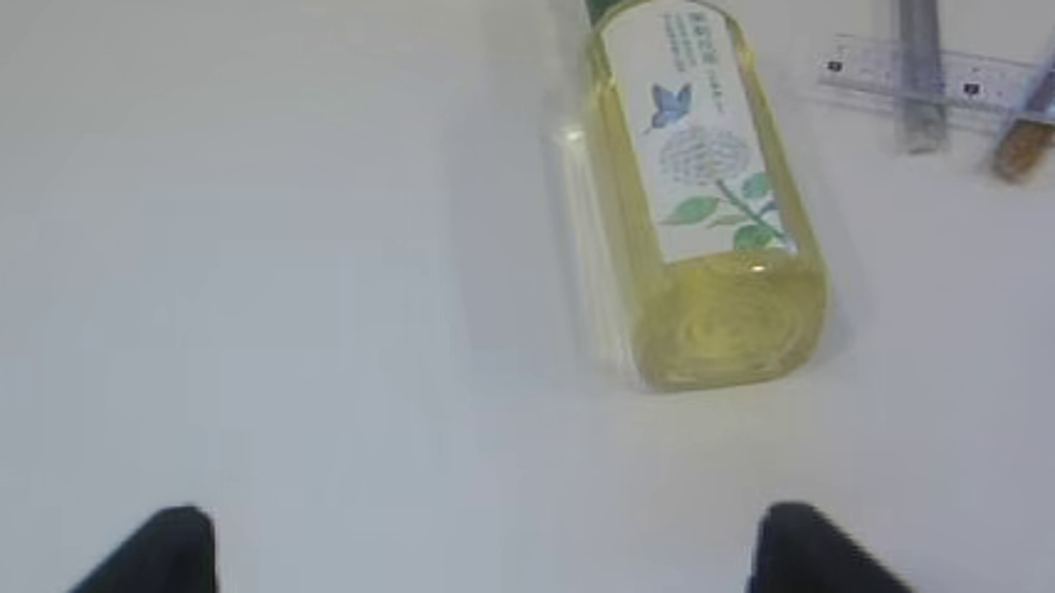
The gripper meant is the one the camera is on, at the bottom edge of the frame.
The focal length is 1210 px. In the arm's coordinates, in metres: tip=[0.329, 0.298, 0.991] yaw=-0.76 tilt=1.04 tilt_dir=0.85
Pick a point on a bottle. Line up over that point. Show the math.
Bottle: at (685, 189)
Where the gripper would land: below the image
Gap right in the image ≈ 0.058 m
Gap up in the image ≈ 0.209 m
Image right, in the arm's axes = (cos(yaw), sin(yaw)) = (cos(-0.76), sin(-0.76)) = (0.725, -0.689)
Image up, in the arm's axes = (-sin(yaw), cos(yaw)) = (0.689, 0.725)
Move = gap right * image right + gap up * image up = 0.058 * (0.725, -0.689) + 0.209 * (0.689, 0.725) = (0.186, 0.112) m
Goal = tip + move = (0.329, 0.298) + (0.186, 0.112) = (0.515, 0.410) m
Distance to move = sqrt(0.186^2 + 0.112^2) = 0.217 m
Lined up before moving (within 0.02 m)? 0.217 >= 0.02, so no
